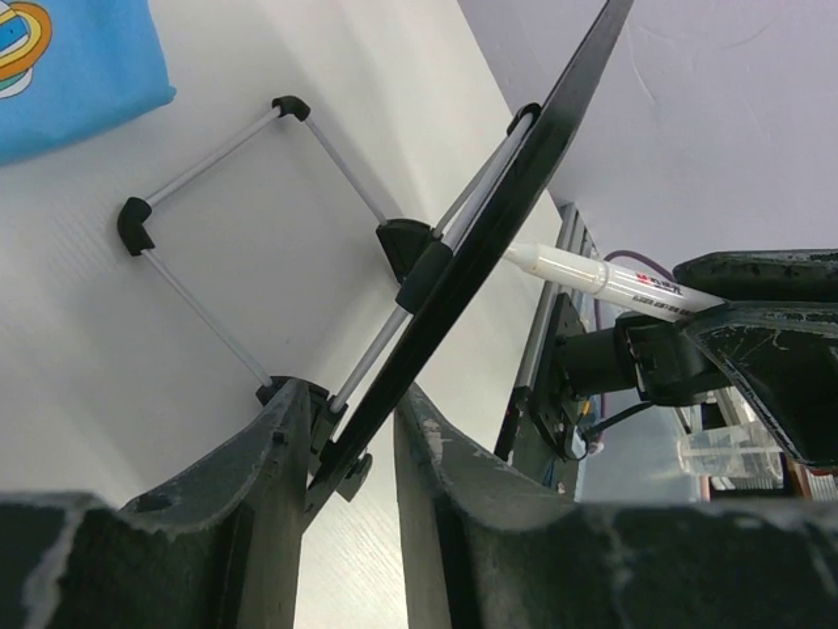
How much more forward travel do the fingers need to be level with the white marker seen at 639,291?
approx. 0.014 meters
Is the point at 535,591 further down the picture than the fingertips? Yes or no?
yes
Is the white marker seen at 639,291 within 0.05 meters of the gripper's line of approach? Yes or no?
no
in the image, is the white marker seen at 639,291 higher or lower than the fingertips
higher
